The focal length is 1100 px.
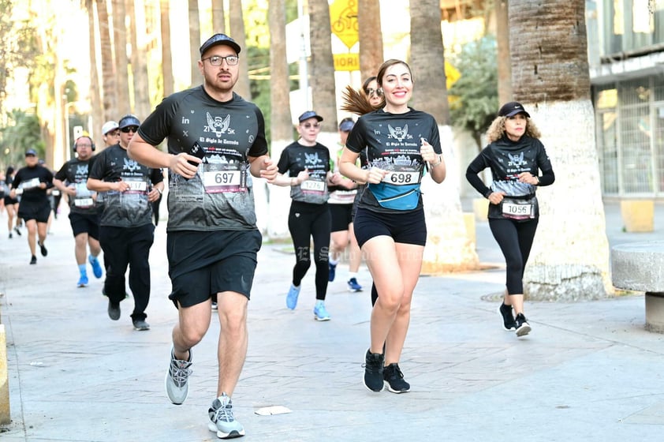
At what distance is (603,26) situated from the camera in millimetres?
34406

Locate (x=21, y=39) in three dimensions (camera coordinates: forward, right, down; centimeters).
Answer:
(2408, -677, -395)

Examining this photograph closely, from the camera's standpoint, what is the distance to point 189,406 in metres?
6.89

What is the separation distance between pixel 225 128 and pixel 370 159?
4.19 ft

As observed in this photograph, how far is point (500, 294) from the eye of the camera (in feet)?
39.8

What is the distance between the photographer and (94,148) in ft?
49.8

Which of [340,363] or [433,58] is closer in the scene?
[340,363]

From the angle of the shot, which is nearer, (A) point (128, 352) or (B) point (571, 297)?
(A) point (128, 352)

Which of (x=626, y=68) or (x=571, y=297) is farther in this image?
(x=626, y=68)

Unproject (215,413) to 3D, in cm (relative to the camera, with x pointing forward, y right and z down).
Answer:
(601, -63, 105)

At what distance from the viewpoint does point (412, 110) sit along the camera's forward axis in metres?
7.33

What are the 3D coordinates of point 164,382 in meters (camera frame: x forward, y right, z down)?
(7.82, -1.19, 1.14)

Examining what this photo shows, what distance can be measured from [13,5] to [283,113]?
676 cm

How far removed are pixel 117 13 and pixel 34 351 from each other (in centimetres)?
3041

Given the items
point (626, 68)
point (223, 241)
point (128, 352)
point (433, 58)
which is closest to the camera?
point (223, 241)

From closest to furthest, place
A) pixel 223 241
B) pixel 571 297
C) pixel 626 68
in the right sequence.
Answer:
pixel 223 241
pixel 571 297
pixel 626 68

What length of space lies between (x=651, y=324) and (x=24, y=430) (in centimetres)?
514

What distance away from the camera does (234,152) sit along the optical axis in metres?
6.30

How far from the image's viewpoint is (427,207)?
1539cm

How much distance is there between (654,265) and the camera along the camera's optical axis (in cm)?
867

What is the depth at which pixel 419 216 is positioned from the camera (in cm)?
721

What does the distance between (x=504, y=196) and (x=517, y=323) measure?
1083mm

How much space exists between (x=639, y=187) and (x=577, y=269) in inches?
978
